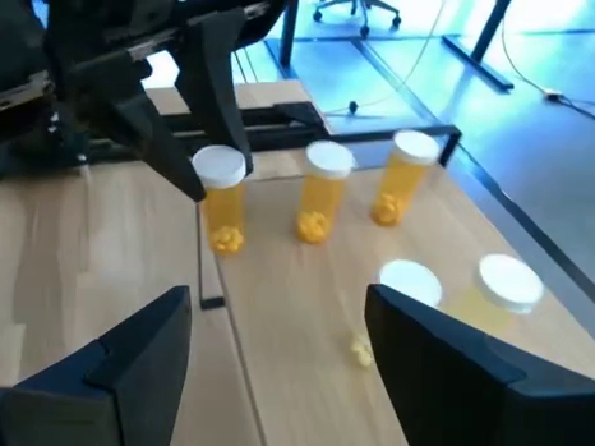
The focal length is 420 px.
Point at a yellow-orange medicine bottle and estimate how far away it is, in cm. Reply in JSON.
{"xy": [218, 161], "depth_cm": 22.3}
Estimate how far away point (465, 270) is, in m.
0.263
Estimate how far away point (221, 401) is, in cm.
33.9
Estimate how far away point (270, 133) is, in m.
0.577
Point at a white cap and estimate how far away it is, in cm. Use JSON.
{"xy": [508, 281], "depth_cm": 17.8}
